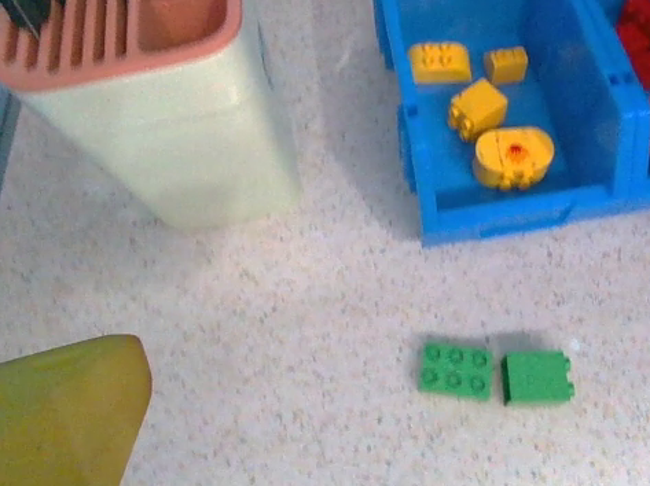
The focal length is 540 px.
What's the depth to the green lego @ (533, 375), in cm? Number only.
35.1

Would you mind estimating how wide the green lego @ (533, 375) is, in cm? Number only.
4.2

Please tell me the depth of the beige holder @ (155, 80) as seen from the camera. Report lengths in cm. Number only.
28.0

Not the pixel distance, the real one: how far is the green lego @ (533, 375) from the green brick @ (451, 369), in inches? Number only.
2.2

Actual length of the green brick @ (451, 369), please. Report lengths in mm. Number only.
49

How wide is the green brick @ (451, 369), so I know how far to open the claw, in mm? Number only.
32

